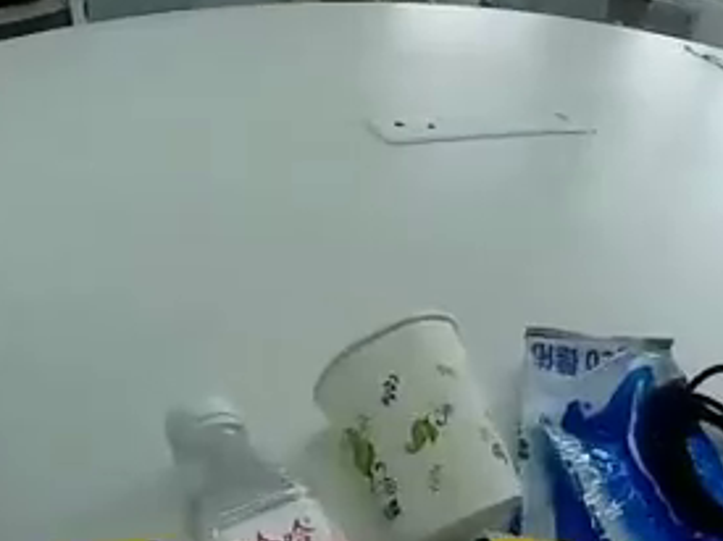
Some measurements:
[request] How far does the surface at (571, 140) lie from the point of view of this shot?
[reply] Around 57.8 centimetres.
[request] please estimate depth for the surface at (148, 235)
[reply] Around 36.2 centimetres.
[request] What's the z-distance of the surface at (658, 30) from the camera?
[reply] Around 205.1 centimetres.
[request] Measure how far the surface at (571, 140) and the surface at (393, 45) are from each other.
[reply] Around 33.7 centimetres.
